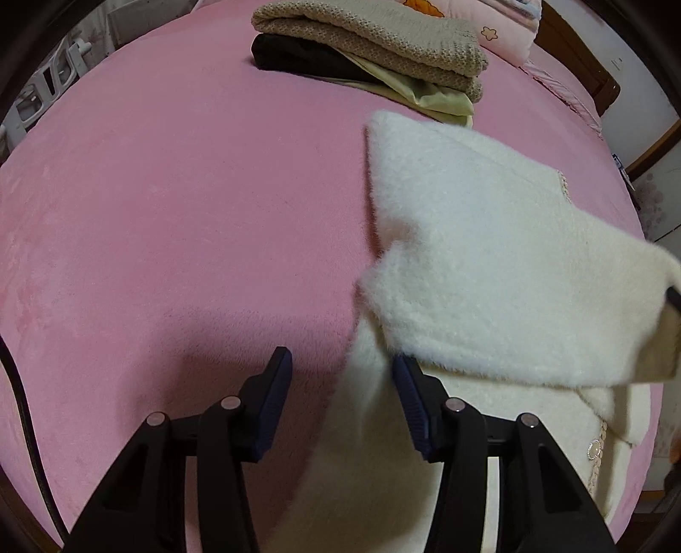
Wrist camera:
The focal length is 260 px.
[INFO] point 300,171 or the pink bed near 170,212 farther away: Point 300,171
[INFO] straight-line distance the pink bed near 170,212 to the white fluffy garment near 481,238: 19.0 cm
[INFO] estimated depth of the white fluffy garment near 481,238: 14.5 cm
[INFO] point 443,391 depth from viewpoint: 8.3 cm
[INFO] point 555,318 distance to camera: 14.4 cm
[INFO] point 550,339–point 149,374 distance: 24.2 cm
